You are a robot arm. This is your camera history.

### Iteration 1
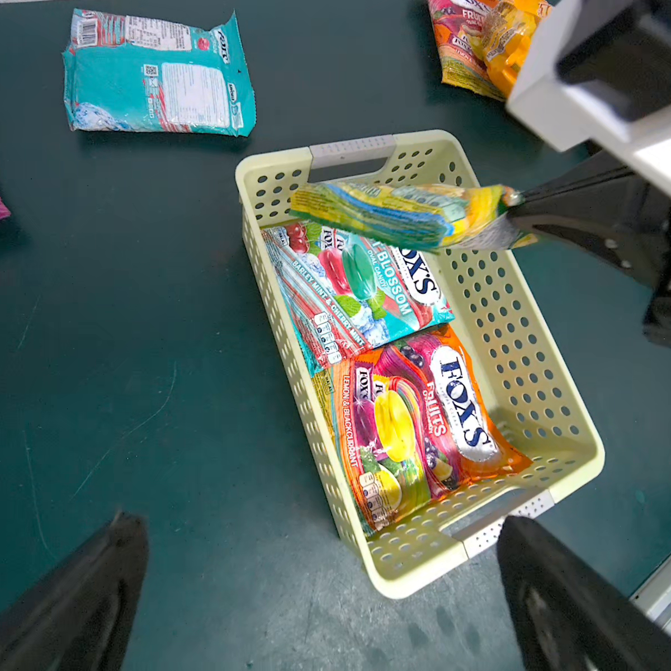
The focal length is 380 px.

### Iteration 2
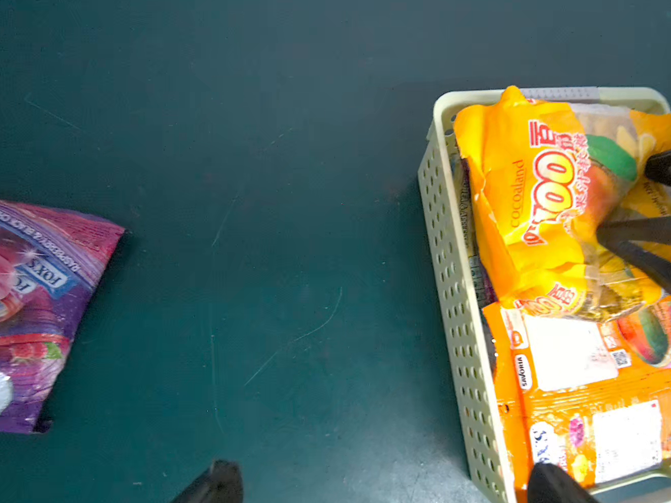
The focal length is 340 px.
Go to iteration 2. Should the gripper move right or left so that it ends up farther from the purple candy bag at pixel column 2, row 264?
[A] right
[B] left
[A] right
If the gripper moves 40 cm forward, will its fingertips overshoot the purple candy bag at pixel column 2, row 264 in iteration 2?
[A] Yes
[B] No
[A] Yes
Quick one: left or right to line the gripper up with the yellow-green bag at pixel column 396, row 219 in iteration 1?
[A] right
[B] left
[A] right
